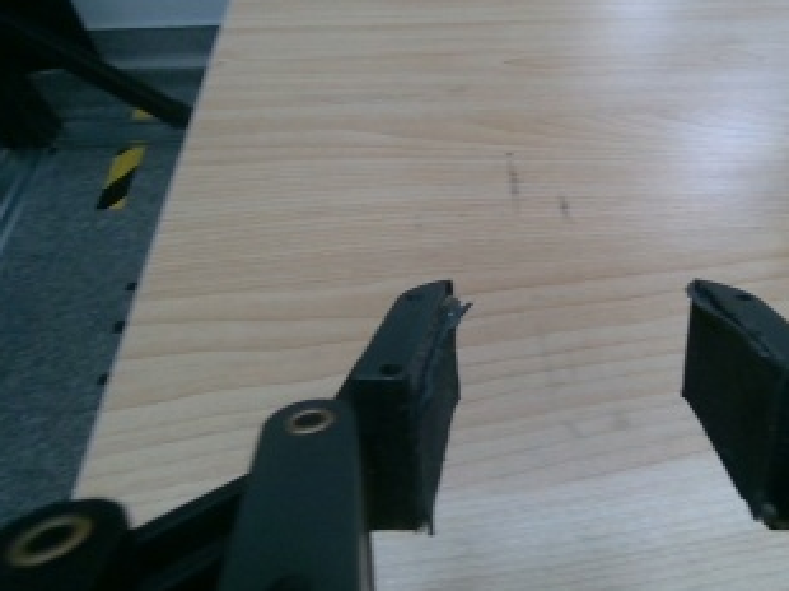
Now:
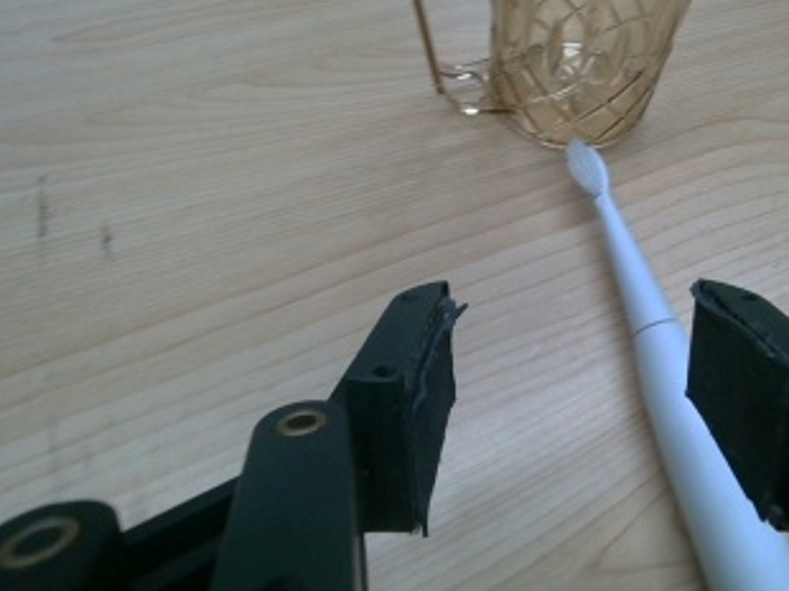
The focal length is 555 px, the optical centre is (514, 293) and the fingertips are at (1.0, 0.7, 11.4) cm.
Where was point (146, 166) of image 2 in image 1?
[587, 160]
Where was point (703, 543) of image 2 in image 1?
out of view
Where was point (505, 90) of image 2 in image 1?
out of view
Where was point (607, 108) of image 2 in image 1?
out of view
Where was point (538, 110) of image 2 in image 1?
out of view
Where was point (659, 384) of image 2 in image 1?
out of view
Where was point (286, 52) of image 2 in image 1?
[685, 97]
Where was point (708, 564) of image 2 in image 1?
out of view
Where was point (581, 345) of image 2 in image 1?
out of view
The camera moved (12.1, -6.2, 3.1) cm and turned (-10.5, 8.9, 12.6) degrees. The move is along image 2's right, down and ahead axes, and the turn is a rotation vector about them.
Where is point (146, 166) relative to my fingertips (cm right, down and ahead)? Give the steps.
Same point in image 1: (587, 160)
Lens distortion: small
With the camera's turn undone = (587, 160) rotated by (10.5, -8.9, -12.6) degrees = (459, 44)
Disparity in x = 459 − 146 = 313 px
Pixels from centre = 459 − 514 = -55 px
Depth = (focal length × move right − pixels from centre × move ahead) ÷ disparity = (555 × 12.1 − (-55) × 3.1) ÷ 313 = (6715.5 − (-170.5)) ÷ 313 = 6886 ÷ 313 = 22.0 cm
Right of the camera ≈ -14.8 cm
Down from the camera ≈ -5.1 cm
Offset = (right, down, depth) − fingertips = (-14.8, -5.1, 22.0) − (1.0, 0.7, 11.4) = (-15.8, -5.8, 10.6) cm
Between the fingers? no
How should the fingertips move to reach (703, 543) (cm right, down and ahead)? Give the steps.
Same point in image 1: out of view, so can't triangulate
Depth by eye ≈ 15.5 cm
Right of the camera = (x − centre x) × depth ÷ focal length = (703 − 514) × 15.5 ÷ 555 = 5.3 cm
Down from the camera = (y − centre y) × depth ÷ focal length = (543 − 293) × 15.5 ÷ 555 = 7.0 cm
Offset = (right, down, depth) − fingertips = (5.3, 7.0, 15.5) − (1.0, 0.7, 11.4) = (4.3, 6.3, 4.1) cm
Between the fingers? no
